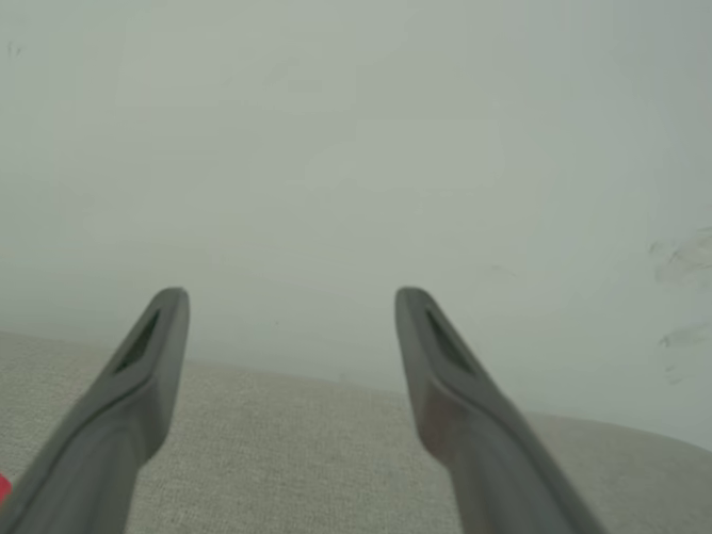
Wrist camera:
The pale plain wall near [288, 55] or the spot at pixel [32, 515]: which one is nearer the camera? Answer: The spot at pixel [32, 515]
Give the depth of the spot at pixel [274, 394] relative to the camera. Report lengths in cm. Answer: About 40.6 cm
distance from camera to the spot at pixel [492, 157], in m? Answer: About 0.535 m
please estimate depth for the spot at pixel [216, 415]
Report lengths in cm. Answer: About 36.0 cm
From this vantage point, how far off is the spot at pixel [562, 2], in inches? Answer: About 19.4 in
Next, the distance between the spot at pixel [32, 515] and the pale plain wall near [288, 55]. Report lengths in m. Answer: About 0.513 m
